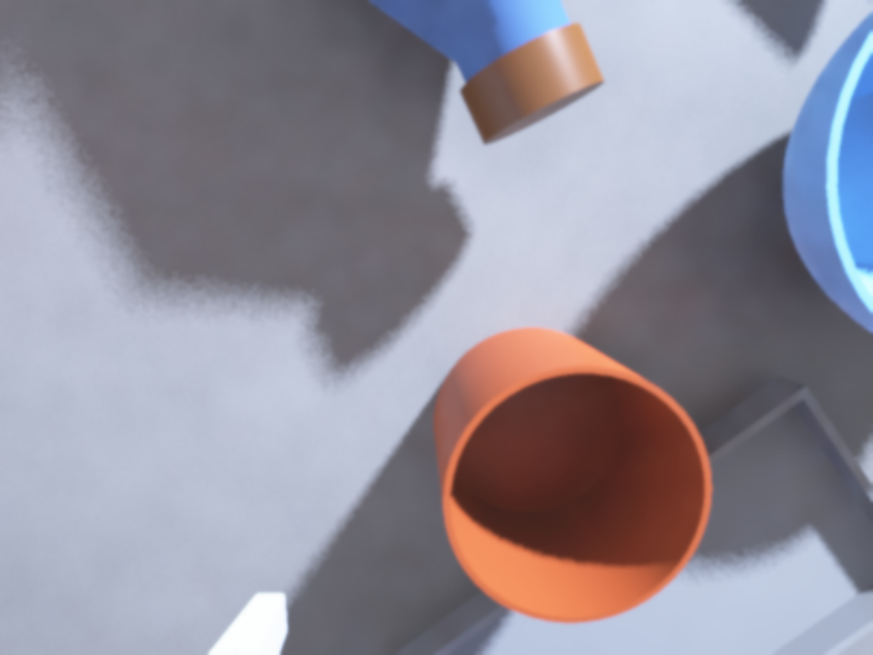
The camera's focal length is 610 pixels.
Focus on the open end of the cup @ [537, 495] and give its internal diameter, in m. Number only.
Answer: 0.055
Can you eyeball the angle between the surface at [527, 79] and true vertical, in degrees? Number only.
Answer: 75
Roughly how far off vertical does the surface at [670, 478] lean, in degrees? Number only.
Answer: 0
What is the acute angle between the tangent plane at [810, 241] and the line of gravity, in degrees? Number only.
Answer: 14
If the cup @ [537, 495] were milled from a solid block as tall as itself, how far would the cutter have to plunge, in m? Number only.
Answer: 0.052
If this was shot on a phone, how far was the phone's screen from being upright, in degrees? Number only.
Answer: 81
